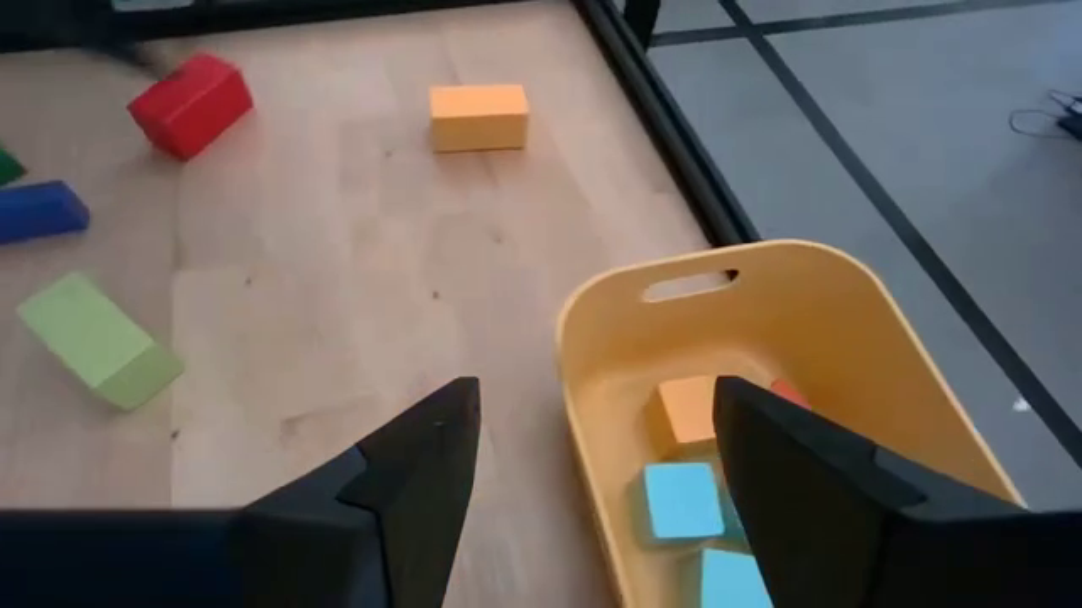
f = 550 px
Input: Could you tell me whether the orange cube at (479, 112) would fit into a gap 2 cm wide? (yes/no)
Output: No.
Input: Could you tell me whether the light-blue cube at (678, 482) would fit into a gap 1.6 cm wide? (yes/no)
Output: No.
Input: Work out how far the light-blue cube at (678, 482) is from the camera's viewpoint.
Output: Roughly 22.8 cm.
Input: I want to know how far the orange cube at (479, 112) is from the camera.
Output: Roughly 33.6 cm.
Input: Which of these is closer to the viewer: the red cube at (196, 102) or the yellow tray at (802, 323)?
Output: The yellow tray.
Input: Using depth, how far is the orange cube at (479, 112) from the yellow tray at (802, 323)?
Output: Roughly 22.0 cm.
